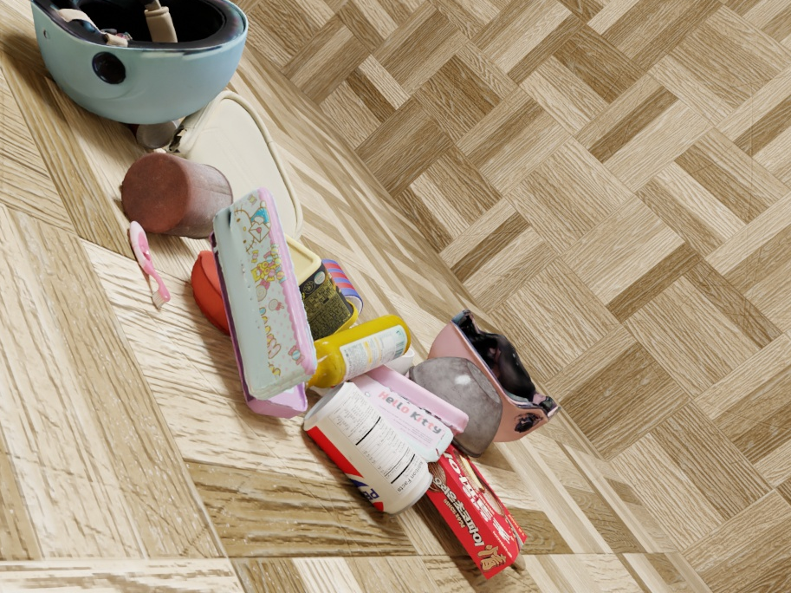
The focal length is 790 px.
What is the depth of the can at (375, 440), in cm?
82.1
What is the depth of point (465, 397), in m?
1.005
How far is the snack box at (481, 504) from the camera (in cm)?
94.5
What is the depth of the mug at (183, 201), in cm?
89.8
